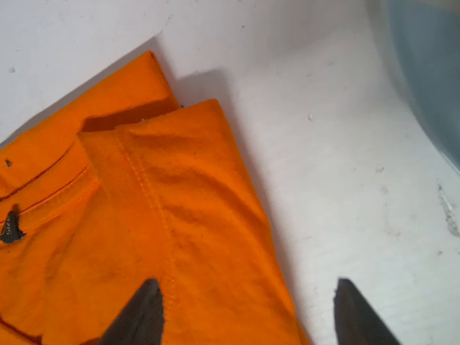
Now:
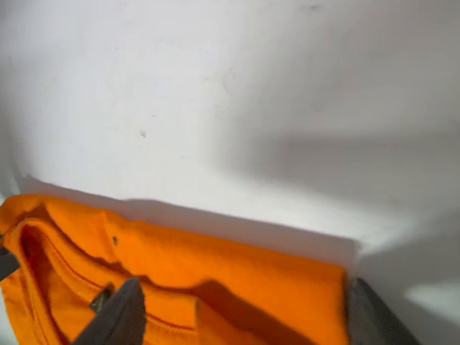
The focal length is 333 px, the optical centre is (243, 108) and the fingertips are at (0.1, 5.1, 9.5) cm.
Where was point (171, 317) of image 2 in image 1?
[67, 177]
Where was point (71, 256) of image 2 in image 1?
out of view
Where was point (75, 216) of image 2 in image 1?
out of view
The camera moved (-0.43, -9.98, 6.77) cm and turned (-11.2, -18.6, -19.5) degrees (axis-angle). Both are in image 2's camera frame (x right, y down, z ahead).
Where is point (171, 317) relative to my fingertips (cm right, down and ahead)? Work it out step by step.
Match in image 1: (67, 177)
Lens distortion: small
Without the rotation = (67, 177) rotated by (11.2, 18.6, 19.5) degrees = (187, 70)
Shift in y = 70 − 317 = -247 px
Pixels from centre = 70 − 108 = -38 px
Depth = (focal length × move down − pixels from centre × move ahead) ÷ shift = (333 × (-9.98) − (-38) × 6.77) ÷ (-247) = (-3323.34 − (-257.26)) ÷ (-247) = -3066.08 ÷ (-247) = 12.4 cm
Right of the camera ≈ -2.7 cm
Down from the camera ≈ 7.3 cm
From the fingertips = (right, down, depth) − fingertips = (-2.7, 7.3, 12.4) − (0.1, 5.1, 9.5) = (-2.8, 2.2, 2.9) cm
If I closed now, would that point be between the fingertips? no
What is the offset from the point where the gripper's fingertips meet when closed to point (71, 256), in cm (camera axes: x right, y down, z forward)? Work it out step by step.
Match in image 1: out of view, so can't triangulate
Depth by eye ≈ 17.5 cm
Right of the camera ≈ -9.1 cm
Down from the camera ≈ 7.3 cm
From the fingertips = (right, down, depth) − fingertips = (-9.1, 7.3, 17.5) − (0.1, 5.1, 9.5) = (-9.2, 2.2, 8.0) cm
If I closed now, would that point be between the fingertips? no
